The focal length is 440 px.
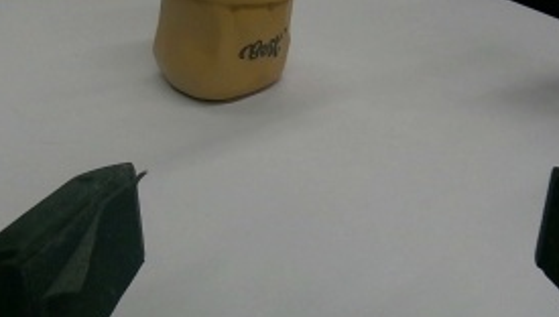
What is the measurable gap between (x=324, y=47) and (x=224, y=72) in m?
0.129

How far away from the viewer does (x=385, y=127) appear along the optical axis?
0.273 metres

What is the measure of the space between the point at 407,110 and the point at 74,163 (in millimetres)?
202

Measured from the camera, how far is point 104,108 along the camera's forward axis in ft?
0.819

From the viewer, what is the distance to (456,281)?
0.600ft

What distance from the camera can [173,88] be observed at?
277 mm

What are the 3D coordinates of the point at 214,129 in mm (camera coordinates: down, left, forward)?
(-16, 36, 248)

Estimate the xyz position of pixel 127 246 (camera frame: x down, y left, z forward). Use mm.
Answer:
(16, 28, 83)

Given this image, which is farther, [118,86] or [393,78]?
[393,78]

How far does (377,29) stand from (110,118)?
263 millimetres

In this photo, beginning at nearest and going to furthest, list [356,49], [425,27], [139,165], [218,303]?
[218,303] < [139,165] < [356,49] < [425,27]

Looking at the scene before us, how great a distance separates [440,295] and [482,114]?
0.171 metres

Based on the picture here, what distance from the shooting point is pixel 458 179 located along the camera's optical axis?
240 millimetres

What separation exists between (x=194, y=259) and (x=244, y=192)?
0.046 metres

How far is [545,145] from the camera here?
0.921 ft

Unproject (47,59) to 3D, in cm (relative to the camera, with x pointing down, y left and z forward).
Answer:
(-6.3, 14.7, 28.5)

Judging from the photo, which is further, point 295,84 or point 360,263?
point 295,84

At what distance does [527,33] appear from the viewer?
1.500 feet

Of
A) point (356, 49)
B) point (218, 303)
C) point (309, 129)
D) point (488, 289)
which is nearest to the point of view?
point (218, 303)

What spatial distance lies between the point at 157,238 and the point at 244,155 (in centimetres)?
6.9

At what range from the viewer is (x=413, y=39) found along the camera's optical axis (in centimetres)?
39.9

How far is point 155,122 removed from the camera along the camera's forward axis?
0.245 m

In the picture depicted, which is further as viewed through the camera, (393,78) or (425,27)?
(425,27)
